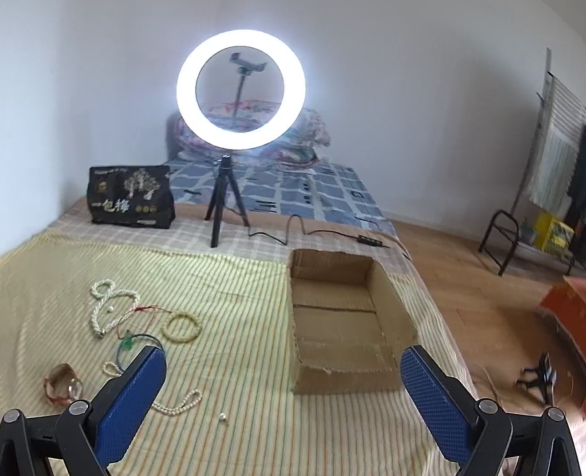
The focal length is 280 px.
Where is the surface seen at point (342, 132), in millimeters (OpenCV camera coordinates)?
(323, -689, 1714)

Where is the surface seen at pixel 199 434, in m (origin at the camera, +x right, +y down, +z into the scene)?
(-0.101, 0.212, 0.237)

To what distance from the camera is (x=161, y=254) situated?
527 millimetres

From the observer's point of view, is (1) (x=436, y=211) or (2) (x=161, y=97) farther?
(1) (x=436, y=211)

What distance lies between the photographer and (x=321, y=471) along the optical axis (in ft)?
0.717

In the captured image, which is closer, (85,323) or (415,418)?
(415,418)

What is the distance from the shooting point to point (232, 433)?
0.806 ft

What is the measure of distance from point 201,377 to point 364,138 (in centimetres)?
174.3

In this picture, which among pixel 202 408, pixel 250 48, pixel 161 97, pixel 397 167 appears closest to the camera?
pixel 202 408

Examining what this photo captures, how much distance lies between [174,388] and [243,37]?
1.952 ft

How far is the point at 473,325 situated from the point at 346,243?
799mm

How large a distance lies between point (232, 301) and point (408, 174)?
1.726 metres

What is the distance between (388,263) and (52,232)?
0.826 meters

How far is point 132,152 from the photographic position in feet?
3.131

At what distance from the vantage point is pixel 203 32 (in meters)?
1.261

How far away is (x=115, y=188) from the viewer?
58.4 centimetres

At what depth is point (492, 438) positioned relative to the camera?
44 mm

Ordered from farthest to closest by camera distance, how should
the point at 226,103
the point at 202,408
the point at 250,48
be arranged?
1. the point at 226,103
2. the point at 250,48
3. the point at 202,408

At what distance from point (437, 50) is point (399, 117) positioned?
0.605 meters

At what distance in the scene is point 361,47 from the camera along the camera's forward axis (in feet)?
4.726

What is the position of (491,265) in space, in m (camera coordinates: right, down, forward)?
(1.389, 0.155, 1.599)

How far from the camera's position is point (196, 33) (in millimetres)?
1190

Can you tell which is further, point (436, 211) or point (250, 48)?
point (436, 211)
